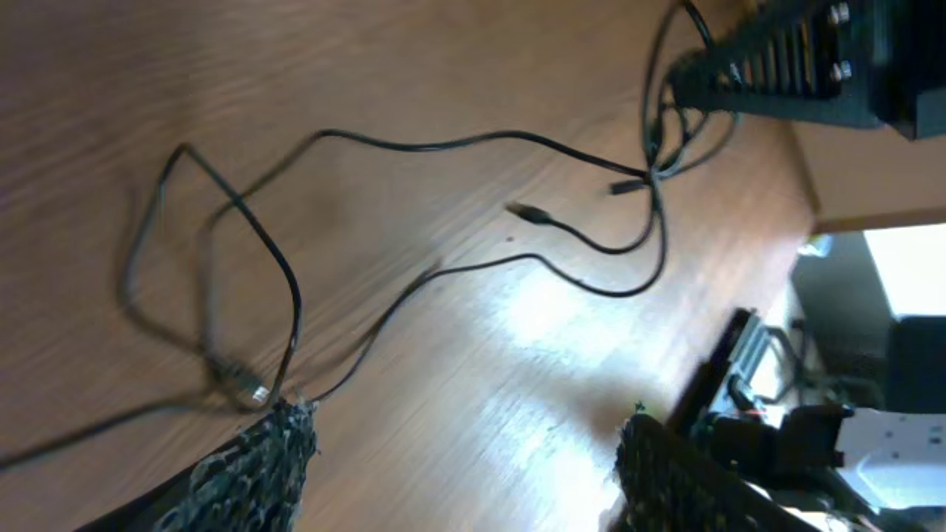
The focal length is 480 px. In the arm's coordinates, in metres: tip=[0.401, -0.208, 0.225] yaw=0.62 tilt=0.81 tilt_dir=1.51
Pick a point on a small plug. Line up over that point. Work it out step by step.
Small plug: pixel (529, 213)
Where the gripper would land: (256, 365)
Error right in the picture ≈ 0.218 m
Error up in the picture ≈ 0.128 m
Picture right, in the arm's axes = (cos(yaw), sin(yaw)) = (cos(0.62), sin(0.62)) = (0.814, 0.581)
Picture up, in the arm's axes = (-sin(yaw), cos(yaw)) = (-0.581, 0.814)
Move = error right × picture right + error up × picture up = 0.218 × (0.814, 0.581) + 0.128 × (-0.581, 0.814) = (0.103, 0.231) m
New position = tip + move = (0.401, -0.208) + (0.103, 0.231) = (0.504, 0.023) m
Distance to move = √(0.103² + 0.231²) = 0.253 m
Already lined up (within 0.02 m)? 0.253 ≥ 0.02, so no
